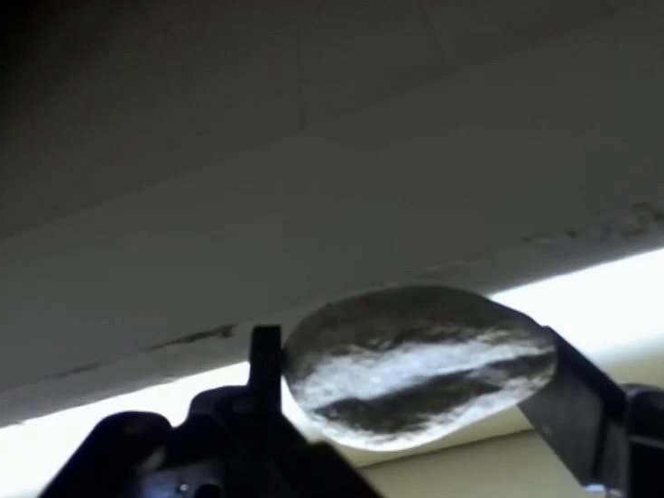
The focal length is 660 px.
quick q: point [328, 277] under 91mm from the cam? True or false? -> false
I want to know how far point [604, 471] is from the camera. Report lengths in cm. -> Depth: 12.3cm.
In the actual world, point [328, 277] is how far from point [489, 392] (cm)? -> Roughly 8.7cm.
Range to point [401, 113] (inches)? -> 12.5in or so.
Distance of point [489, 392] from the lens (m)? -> Somewhere near 0.149m.
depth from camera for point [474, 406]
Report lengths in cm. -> Maybe 15.1cm.
